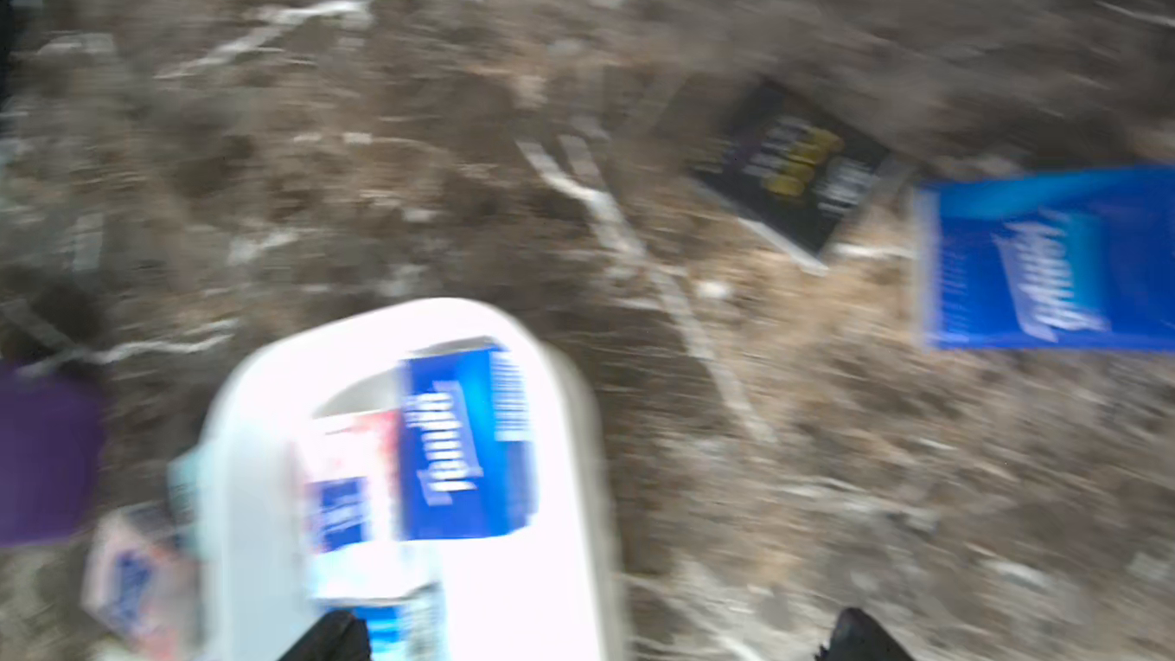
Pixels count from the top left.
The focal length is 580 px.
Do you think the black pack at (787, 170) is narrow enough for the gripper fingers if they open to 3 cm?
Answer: Nope
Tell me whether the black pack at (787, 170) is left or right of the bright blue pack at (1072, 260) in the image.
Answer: Left
